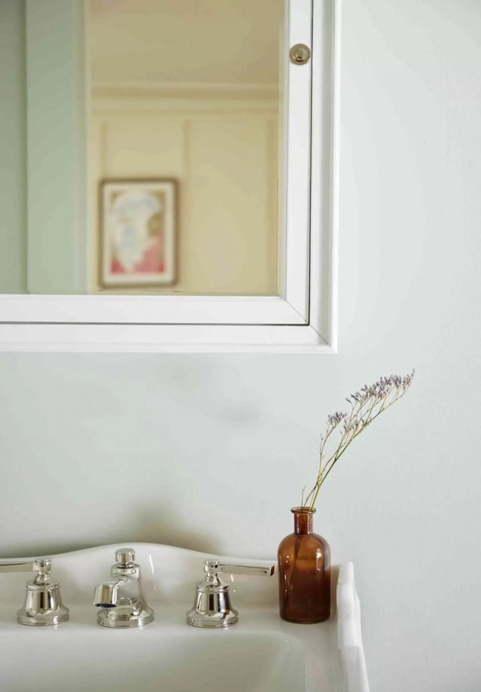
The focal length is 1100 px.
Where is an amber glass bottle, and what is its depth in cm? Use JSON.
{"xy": [304, 572], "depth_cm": 122.4}
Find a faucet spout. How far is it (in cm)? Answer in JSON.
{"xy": [122, 595], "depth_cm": 121.5}
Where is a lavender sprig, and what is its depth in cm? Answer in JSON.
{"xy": [356, 420], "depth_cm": 131.5}
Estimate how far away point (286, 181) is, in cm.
130.1
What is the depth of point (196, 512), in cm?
133.7
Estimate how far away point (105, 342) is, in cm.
129.9
